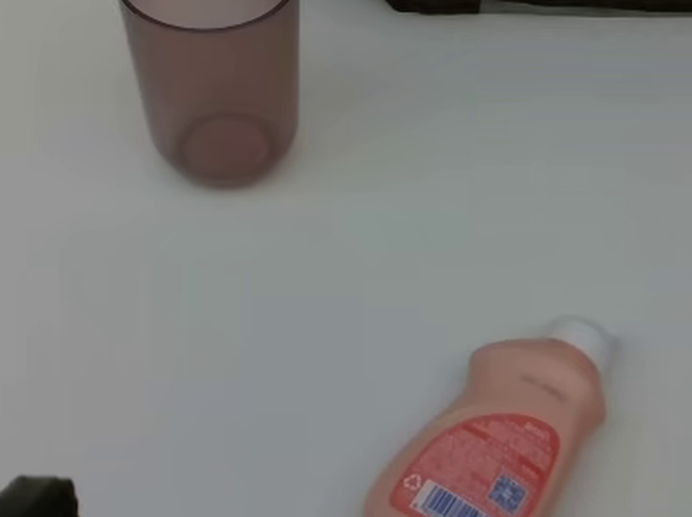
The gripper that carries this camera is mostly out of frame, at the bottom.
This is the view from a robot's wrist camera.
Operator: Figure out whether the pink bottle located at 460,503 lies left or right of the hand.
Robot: right
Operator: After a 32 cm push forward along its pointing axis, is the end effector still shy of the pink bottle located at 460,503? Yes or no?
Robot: no
